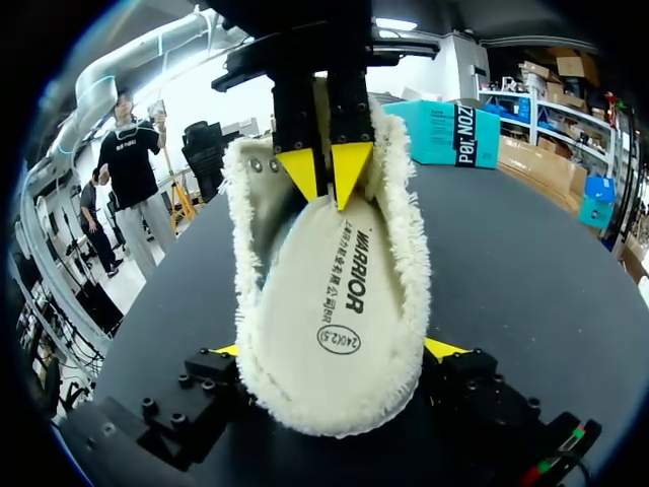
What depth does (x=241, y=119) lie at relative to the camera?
2.406 metres

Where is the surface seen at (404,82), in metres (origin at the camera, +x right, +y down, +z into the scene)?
(1.000, -2.654, 2.283)

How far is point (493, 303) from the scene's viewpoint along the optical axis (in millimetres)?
120

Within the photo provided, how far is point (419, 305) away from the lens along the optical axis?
0.068 meters

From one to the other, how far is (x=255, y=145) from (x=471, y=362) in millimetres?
149

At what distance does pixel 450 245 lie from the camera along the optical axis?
0.177 m

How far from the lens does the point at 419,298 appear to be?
6.9 cm

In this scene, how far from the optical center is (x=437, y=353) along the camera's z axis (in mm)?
79

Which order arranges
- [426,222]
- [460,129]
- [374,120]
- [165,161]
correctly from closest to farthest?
[374,120] → [426,222] → [460,129] → [165,161]

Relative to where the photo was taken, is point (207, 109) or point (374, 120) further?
point (207, 109)

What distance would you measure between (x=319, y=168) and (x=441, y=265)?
0.391 feet

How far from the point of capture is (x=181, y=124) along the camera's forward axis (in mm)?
2056

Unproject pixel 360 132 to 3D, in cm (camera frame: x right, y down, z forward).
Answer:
(1.1, -6.0, 8.9)

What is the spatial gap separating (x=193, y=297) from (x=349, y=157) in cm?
17.0

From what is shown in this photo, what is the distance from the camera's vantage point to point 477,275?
0.143 metres

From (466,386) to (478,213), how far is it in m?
0.237

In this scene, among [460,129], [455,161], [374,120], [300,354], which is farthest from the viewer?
[455,161]

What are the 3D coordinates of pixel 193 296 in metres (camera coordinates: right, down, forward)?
(-0.130, 0.034, 0.158)

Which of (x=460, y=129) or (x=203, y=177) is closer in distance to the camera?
(x=460, y=129)

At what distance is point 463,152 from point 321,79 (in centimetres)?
43.4

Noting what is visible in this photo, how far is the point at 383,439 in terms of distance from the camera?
7.0cm

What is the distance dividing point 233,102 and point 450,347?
353.4 centimetres
